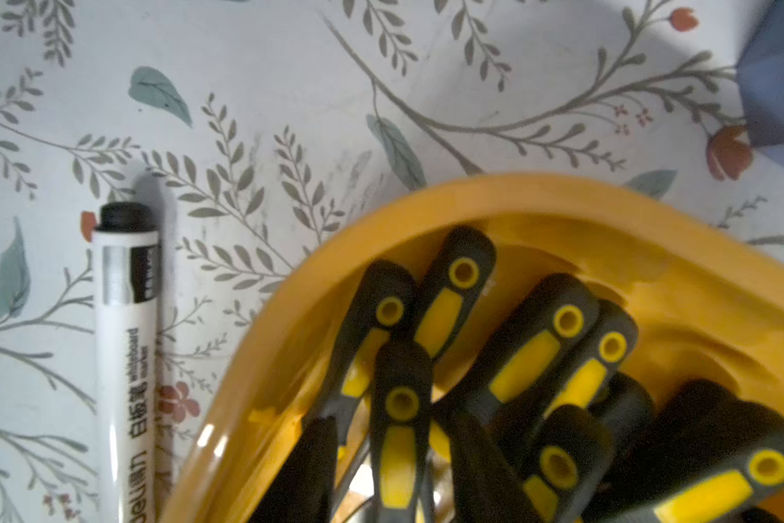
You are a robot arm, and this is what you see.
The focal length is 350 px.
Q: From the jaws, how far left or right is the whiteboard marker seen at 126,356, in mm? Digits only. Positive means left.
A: 80
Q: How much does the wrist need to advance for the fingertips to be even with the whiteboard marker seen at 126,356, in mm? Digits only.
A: 18
